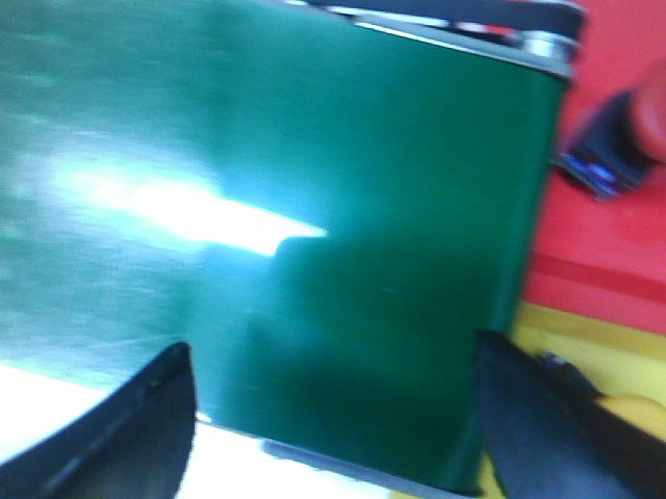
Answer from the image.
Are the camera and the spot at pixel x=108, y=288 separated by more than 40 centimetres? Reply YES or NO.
NO.
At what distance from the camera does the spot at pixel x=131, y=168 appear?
18.1 centimetres.
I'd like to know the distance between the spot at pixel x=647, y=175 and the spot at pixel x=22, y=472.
22.8 centimetres.
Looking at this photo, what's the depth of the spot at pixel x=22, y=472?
6.8 centimetres.
